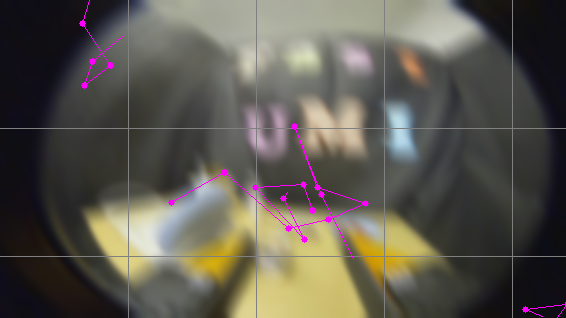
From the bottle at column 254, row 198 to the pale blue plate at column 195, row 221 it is 19in.
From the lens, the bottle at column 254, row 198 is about 28in away.
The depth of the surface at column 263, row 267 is 12in.
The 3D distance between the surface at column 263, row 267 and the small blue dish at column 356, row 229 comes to 15in.
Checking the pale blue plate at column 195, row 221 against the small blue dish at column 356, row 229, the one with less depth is the pale blue plate.
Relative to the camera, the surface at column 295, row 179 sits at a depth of 40in.
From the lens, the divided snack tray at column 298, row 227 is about 23in away.
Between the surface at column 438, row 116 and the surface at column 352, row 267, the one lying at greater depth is the surface at column 438, row 116.
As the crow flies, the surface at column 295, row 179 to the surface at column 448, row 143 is 37in.
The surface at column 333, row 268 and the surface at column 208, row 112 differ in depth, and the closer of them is the surface at column 333, row 268.
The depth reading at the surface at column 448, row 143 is 24in.
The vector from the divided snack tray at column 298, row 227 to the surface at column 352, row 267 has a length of 21in.
